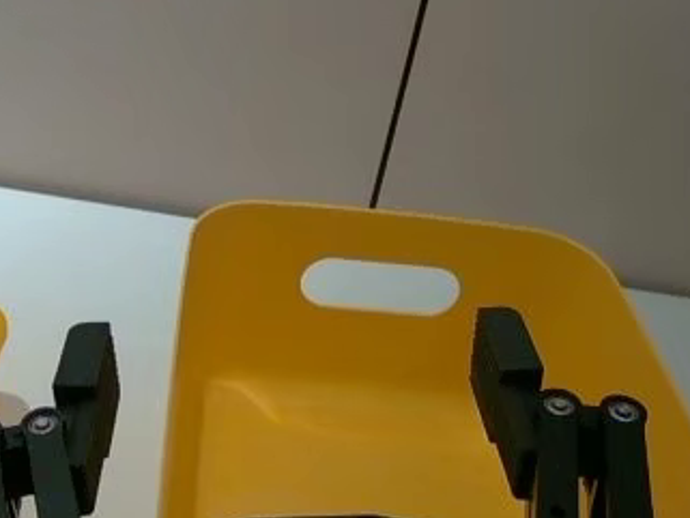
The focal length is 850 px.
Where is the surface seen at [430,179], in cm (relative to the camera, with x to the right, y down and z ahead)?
(5.1, -4.9, 52.0)

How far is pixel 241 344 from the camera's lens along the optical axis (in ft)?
1.451

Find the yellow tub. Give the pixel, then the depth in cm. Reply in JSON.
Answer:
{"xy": [538, 293], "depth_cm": 43.0}

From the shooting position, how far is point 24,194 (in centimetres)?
53.2

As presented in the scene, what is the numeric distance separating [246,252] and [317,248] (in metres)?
0.034

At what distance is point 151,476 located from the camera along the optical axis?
0.404 m

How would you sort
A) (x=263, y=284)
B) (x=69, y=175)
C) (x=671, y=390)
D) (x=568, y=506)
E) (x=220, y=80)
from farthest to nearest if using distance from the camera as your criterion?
1. (x=69, y=175)
2. (x=220, y=80)
3. (x=263, y=284)
4. (x=671, y=390)
5. (x=568, y=506)

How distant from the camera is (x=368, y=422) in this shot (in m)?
0.453

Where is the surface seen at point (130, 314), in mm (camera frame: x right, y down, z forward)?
(-124, 32, 479)

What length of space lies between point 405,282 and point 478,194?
7.1 cm

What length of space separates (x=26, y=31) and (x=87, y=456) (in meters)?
0.377

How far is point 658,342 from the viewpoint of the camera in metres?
0.551

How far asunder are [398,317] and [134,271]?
168 millimetres

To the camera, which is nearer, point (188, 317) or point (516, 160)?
point (188, 317)

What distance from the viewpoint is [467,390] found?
47.1 centimetres

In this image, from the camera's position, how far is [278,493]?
409 millimetres

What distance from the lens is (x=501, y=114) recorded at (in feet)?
1.582

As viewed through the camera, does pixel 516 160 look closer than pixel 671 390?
No
